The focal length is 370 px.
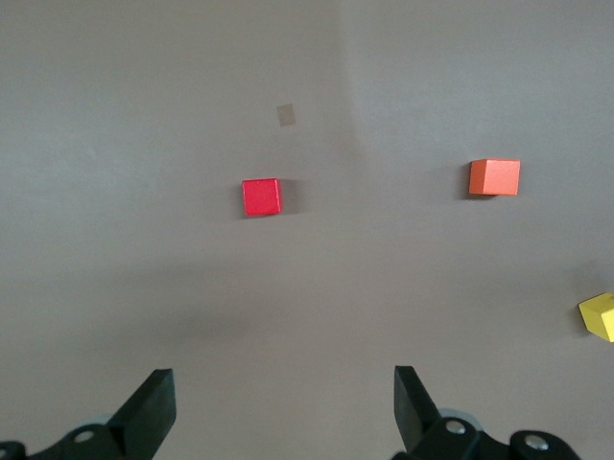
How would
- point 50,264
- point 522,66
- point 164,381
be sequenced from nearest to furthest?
point 164,381
point 522,66
point 50,264

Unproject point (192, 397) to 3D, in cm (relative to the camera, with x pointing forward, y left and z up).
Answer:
(59.7, 19.0, -26.4)

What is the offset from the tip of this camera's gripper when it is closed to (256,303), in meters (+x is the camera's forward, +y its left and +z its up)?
(0.412, 0.072, -0.045)

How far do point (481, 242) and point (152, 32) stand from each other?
0.572m

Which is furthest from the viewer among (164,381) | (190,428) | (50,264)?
(190,428)

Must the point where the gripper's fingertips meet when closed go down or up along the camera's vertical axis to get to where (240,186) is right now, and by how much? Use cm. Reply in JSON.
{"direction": "up", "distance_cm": 13.3}

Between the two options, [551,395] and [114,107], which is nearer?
[114,107]

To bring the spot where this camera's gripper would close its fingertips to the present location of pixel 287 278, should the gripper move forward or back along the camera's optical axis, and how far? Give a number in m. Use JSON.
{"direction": "forward", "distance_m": 0.407}

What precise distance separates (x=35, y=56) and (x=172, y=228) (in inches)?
12.12

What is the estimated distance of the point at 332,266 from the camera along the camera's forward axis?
56.9 cm

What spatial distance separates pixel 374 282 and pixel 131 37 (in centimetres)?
50.1

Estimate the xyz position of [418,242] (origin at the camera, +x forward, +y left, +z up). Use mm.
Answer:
(565, -165, -13)

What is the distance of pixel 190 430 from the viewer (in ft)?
1.984

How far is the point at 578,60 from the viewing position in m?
0.530

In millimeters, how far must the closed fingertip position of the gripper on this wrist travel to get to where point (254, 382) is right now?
471

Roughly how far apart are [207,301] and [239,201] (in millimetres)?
163

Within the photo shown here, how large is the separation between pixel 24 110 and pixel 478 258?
0.708m

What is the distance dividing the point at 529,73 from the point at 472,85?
83mm

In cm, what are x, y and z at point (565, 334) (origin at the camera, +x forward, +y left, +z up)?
(58.6, -40.6, -16.0)

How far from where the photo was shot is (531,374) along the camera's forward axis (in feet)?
1.948

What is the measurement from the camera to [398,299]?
1.891ft

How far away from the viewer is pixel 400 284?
1.881ft

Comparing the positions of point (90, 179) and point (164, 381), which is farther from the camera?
point (90, 179)

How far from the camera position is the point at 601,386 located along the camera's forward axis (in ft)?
1.959

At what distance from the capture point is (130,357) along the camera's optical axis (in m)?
0.587

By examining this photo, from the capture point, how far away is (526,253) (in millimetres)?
568

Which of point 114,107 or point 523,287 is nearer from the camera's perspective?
point 114,107
